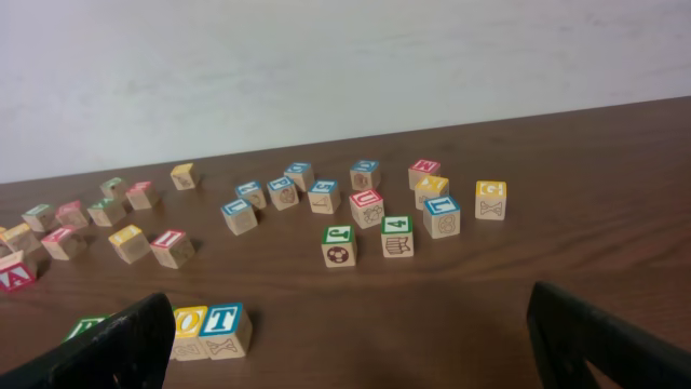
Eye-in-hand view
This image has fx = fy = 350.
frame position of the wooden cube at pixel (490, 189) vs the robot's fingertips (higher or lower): higher
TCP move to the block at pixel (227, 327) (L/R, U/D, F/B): left 89 mm; down 135 mm; forward 129 mm
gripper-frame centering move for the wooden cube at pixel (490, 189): right 155 mm; down 79 mm
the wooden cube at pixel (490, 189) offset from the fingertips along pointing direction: 267 mm
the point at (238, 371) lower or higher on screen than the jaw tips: lower
